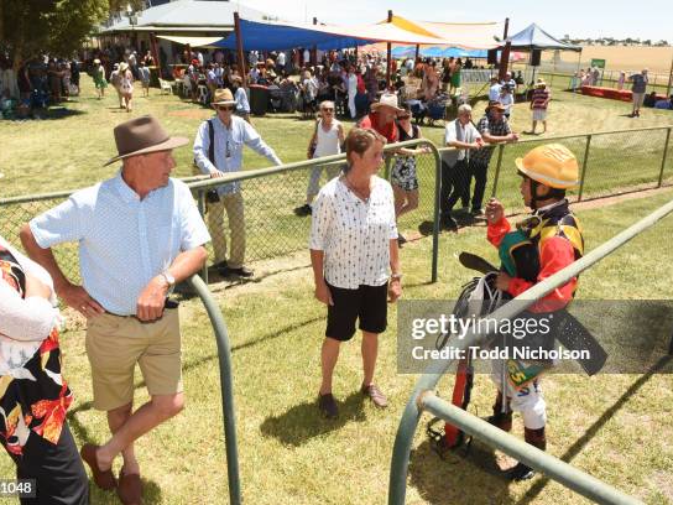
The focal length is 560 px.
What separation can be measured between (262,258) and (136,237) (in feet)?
14.0

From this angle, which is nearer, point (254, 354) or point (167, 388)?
point (167, 388)

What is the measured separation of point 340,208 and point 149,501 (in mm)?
1998

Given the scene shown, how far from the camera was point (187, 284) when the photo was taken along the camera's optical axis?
259 cm

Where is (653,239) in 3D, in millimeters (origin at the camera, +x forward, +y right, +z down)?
(7523, 4258, -174)

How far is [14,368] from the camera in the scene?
209 centimetres

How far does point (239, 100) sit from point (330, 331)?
945cm

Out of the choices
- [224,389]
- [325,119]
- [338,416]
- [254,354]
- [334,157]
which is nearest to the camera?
[224,389]

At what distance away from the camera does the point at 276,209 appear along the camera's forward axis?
8.44m

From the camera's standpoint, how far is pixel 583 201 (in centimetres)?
952

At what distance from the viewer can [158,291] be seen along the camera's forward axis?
2349 mm

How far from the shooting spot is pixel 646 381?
4.36 metres

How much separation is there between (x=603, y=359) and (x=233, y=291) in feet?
12.2

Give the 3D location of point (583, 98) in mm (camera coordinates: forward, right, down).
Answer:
(27416, 12089, -7548)

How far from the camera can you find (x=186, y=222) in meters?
2.66

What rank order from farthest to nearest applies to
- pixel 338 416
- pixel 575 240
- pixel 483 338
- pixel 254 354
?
pixel 254 354 → pixel 338 416 → pixel 575 240 → pixel 483 338

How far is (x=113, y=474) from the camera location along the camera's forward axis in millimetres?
3112

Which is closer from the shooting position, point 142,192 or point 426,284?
point 142,192

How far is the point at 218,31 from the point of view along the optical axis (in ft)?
102

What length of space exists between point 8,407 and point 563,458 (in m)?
3.10

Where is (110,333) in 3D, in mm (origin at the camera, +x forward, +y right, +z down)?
(2646, -1080, 388)

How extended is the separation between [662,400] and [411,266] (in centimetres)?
294

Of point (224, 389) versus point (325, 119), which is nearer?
point (224, 389)
